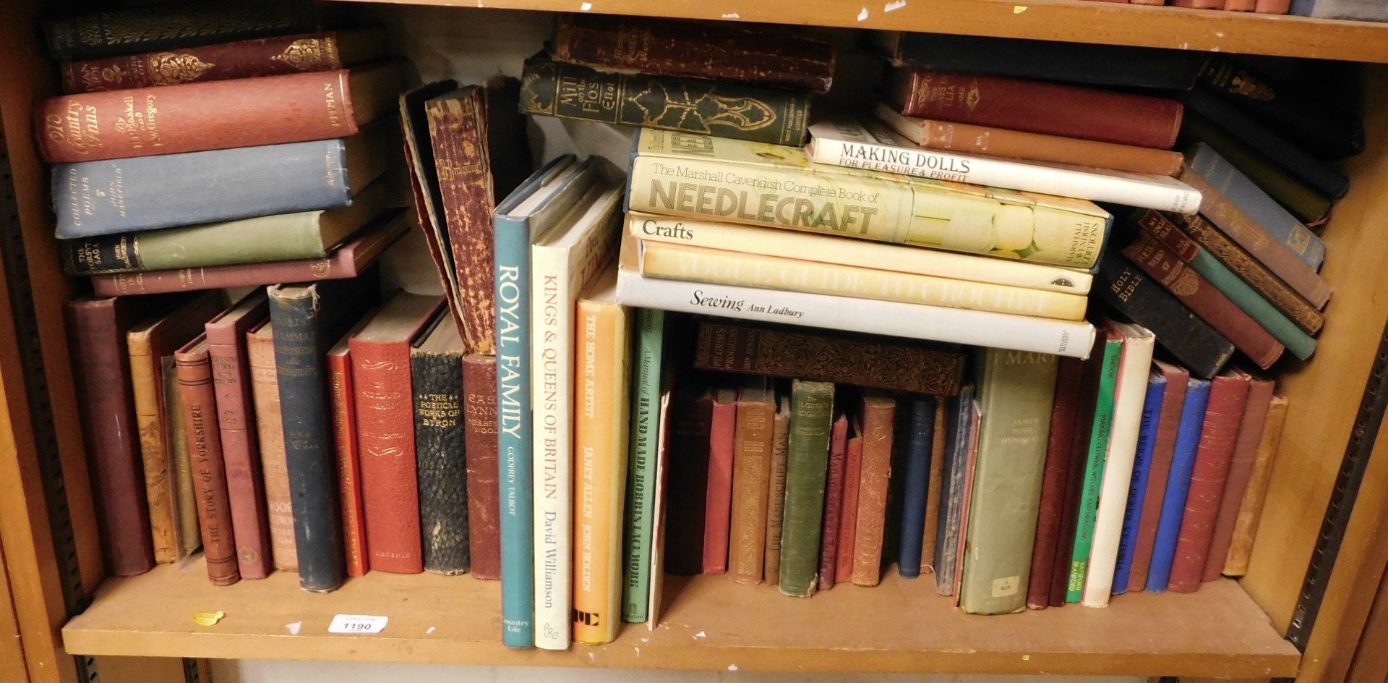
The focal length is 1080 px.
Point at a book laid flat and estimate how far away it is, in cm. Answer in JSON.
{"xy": [857, 199], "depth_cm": 65.0}
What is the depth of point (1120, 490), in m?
0.770
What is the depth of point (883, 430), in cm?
76.2
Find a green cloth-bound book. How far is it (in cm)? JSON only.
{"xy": [805, 485], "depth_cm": 76.1}
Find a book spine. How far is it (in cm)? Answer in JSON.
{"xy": [862, 317], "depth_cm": 66.2}
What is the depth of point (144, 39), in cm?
71.2
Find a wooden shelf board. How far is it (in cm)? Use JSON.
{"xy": [687, 626], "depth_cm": 76.4}
